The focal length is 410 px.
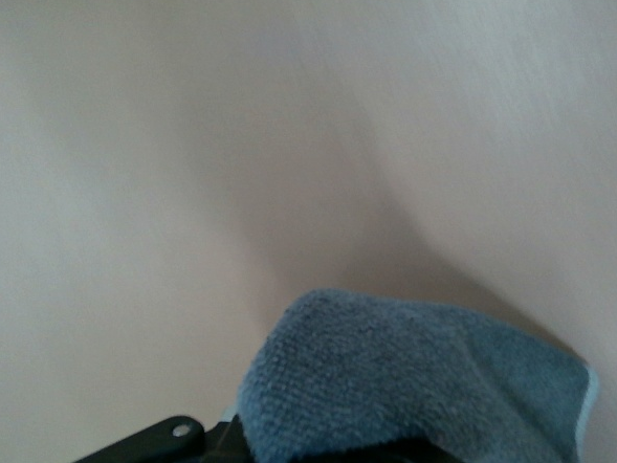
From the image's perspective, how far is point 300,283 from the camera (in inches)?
8.44

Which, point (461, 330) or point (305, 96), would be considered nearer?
point (461, 330)

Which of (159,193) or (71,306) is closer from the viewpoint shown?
(159,193)

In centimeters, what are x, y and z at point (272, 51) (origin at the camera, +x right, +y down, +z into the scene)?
(-1.8, -8.9, 20.3)

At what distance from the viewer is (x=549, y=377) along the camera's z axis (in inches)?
6.34

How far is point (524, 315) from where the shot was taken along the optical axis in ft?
0.570

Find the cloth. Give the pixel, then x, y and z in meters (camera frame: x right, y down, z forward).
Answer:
(421,391), at (0.031, 0.043, 0.108)

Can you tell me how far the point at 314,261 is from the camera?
209 millimetres

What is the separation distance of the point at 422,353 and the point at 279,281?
114 mm

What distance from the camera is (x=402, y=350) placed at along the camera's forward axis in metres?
0.115

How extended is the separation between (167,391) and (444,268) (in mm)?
194

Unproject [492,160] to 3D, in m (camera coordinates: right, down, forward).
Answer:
(0.079, -0.030, 0.171)

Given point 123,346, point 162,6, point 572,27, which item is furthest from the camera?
point 123,346

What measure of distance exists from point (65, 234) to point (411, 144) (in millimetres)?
237

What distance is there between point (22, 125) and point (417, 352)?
301mm

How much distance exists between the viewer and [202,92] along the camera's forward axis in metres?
0.222

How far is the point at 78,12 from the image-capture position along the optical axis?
24.9 cm

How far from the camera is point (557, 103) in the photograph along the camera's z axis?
15.9 cm
